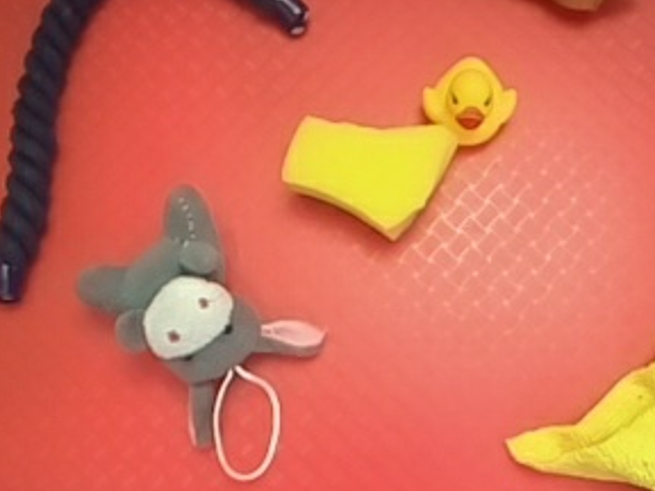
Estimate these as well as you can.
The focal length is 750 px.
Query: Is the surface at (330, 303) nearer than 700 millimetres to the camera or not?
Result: yes
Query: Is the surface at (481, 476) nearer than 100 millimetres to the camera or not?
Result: no
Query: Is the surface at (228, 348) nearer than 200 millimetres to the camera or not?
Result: no
